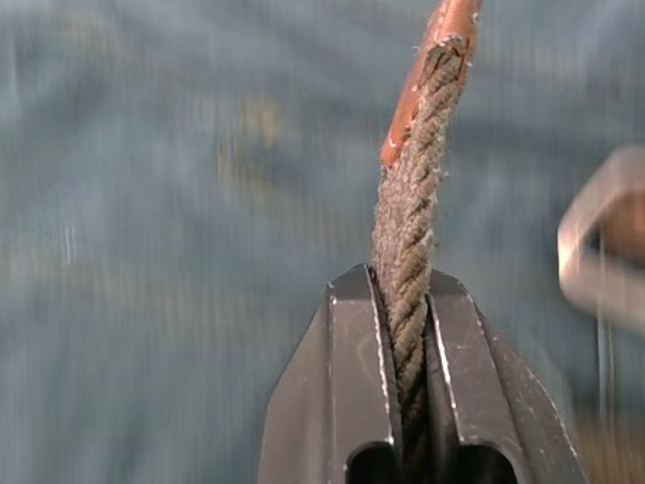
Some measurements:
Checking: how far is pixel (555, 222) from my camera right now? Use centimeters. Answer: 15.2 centimeters.
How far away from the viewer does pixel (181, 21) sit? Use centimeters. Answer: The camera is 23.5 centimeters from pixel (181, 21).
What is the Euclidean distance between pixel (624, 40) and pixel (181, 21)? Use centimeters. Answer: Around 17.3 centimeters, point to point.
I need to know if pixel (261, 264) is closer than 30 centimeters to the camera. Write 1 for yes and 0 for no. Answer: 1
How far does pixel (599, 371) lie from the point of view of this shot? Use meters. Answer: Around 0.128 meters.
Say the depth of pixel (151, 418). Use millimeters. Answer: It's 143 millimeters away.
